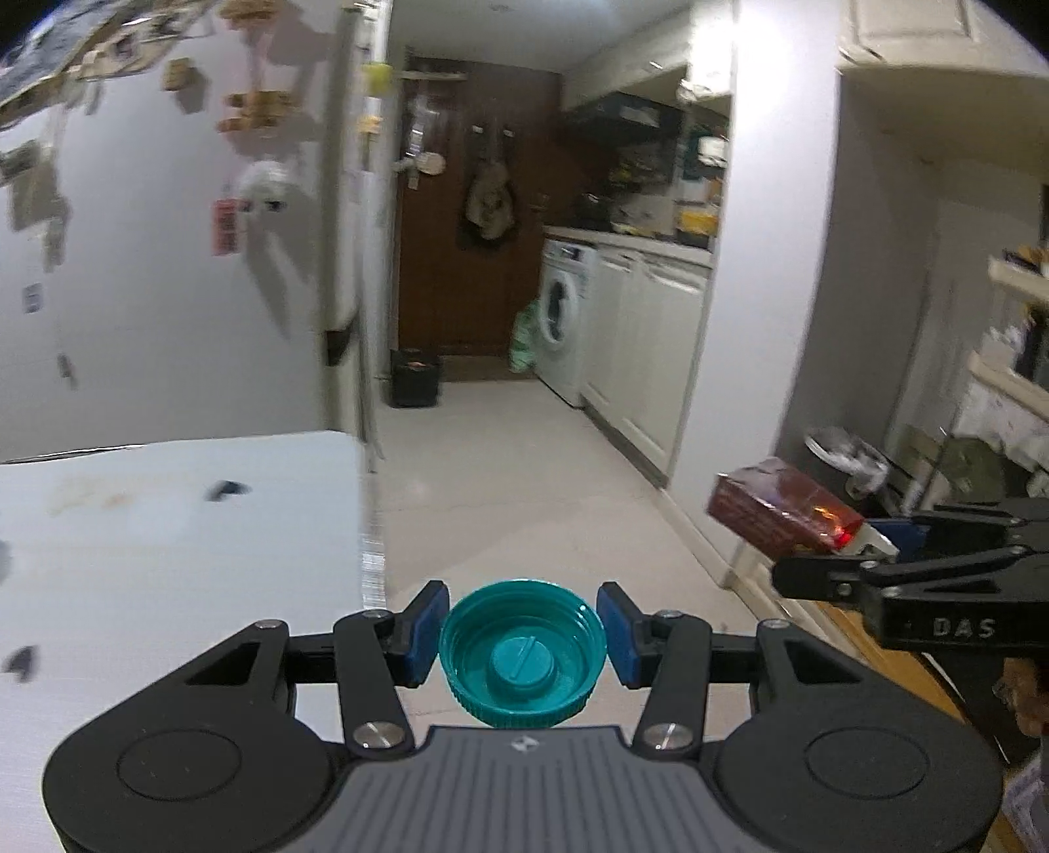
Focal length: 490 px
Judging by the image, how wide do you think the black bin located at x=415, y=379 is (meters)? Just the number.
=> 0.253
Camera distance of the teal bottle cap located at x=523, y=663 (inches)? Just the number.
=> 5.1
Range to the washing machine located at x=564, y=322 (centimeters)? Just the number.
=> 243.3
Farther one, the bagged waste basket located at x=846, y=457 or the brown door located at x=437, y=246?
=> brown door
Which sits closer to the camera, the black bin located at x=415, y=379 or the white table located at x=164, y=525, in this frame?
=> white table
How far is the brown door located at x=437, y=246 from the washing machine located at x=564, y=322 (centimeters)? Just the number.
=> 94.8
